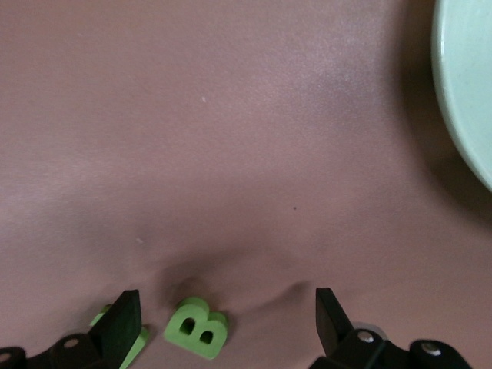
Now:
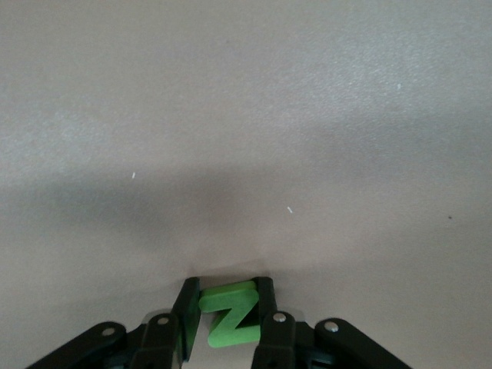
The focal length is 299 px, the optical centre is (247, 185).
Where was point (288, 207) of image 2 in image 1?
[136, 238]
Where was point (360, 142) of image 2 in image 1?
[183, 161]
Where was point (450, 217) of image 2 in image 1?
[294, 208]
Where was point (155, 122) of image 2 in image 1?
out of view
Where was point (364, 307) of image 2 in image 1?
[241, 313]
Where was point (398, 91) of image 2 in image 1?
[204, 104]
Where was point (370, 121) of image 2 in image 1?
[186, 139]
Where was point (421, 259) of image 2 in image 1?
[280, 254]
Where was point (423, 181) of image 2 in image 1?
[257, 181]
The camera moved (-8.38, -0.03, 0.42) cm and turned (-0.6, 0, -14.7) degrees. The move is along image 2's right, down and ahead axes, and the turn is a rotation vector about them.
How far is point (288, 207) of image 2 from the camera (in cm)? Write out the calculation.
Same point in image 1: (136, 238)
Lens distortion: small
With the camera's turn undone = (136, 238) rotated by (0.6, 0, 14.7) degrees = (127, 205)
Disparity in x = 127 - 288 = -161 px
Pixels from centre = 127 - 247 = -120 px
Depth = (focal length * move right - pixels from centre * move ahead) / disparity = (299 * (-8.38) - (-120) * 0.42) / (-161) = (-2505.62 - (-50.4)) / (-161) = -2455.22 / (-161) = 15.2 cm
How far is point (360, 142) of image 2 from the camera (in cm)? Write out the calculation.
Same point in image 1: (183, 161)
Lens distortion: small
With the camera's turn undone = (183, 161) rotated by (0.6, 0, 14.7) degrees = (192, 142)
Disparity in x = 192 - 360 = -168 px
Pixels from centre = 192 - 247 = -55 px
Depth = (focal length * move right - pixels from centre * move ahead) / disparity = (299 * (-8.38) - (-55) * 0.42) / (-168) = (-2505.62 - (-23.1)) / (-168) = -2482.52 / (-168) = 14.8 cm
